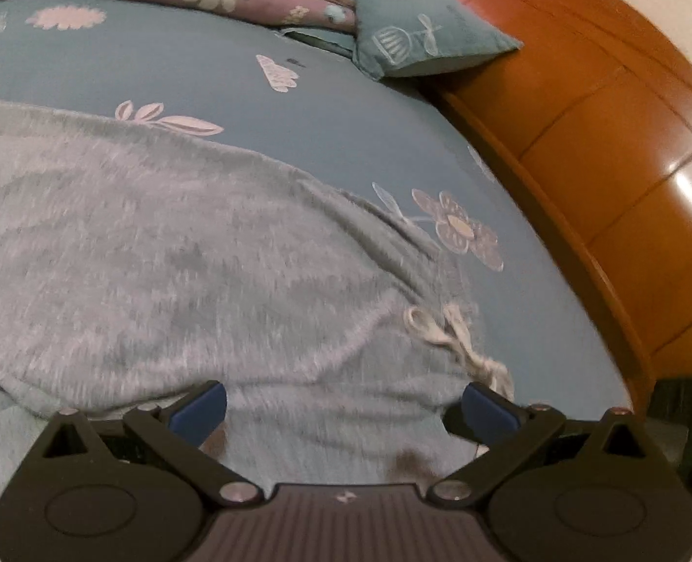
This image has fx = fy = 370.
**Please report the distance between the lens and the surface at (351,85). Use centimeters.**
63

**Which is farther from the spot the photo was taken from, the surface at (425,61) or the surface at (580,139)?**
surface at (425,61)

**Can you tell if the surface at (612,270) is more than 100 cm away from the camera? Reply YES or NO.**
NO

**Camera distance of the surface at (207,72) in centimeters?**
40

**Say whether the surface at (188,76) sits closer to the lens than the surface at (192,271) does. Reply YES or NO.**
NO

